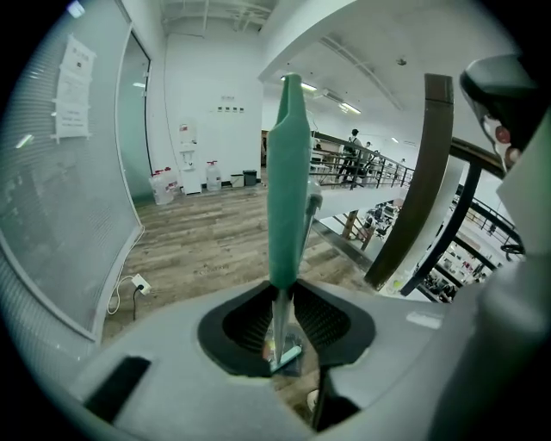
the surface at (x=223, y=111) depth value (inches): 74.9
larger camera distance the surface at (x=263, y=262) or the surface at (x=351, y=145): surface at (x=351, y=145)
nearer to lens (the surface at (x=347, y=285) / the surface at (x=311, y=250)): surface at (x=347, y=285)
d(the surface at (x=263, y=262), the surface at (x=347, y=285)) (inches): 24.6
